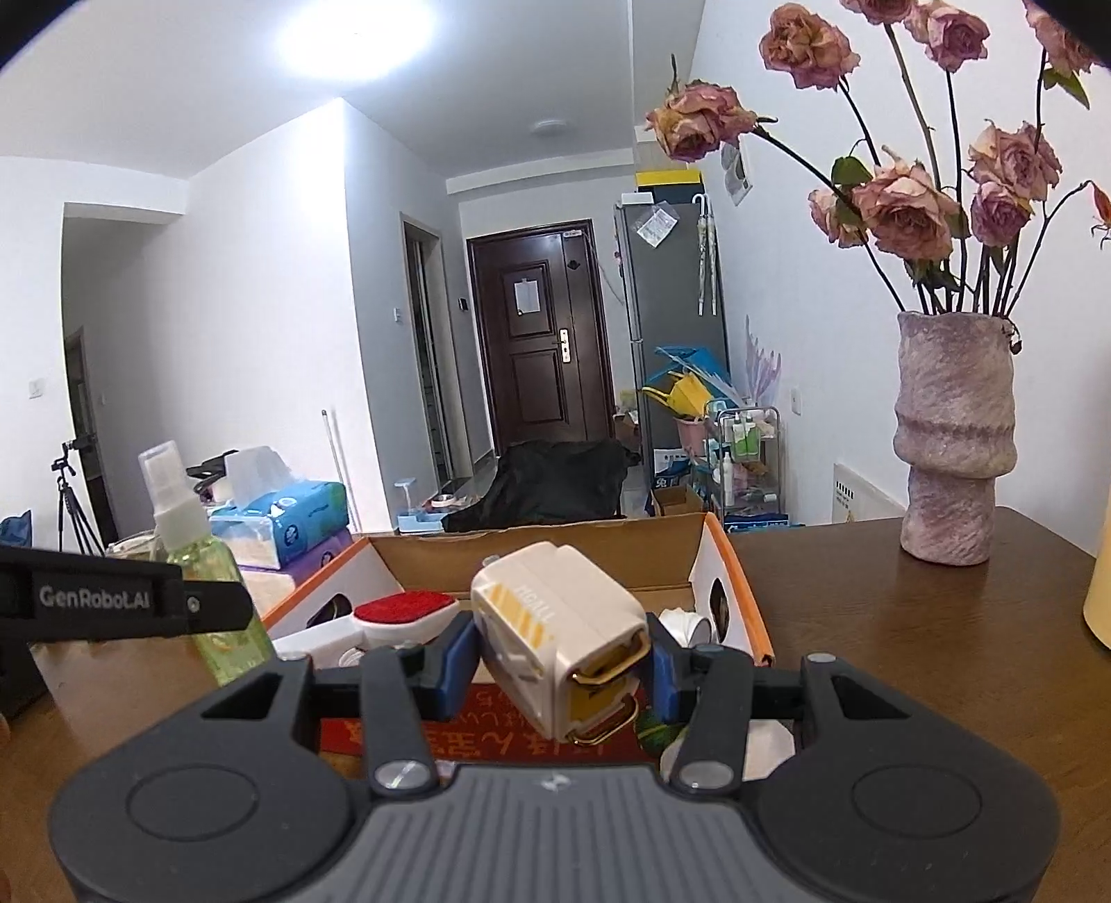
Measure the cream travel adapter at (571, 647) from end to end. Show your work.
True size ≈ 5.1 cm
Edges: (502, 556), (620, 710)
Size in pixels = √((620 − 502)² + (710 − 556)²) = 194 px
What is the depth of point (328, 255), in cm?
247.0
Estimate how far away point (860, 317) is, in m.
1.079
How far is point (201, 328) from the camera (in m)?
2.672
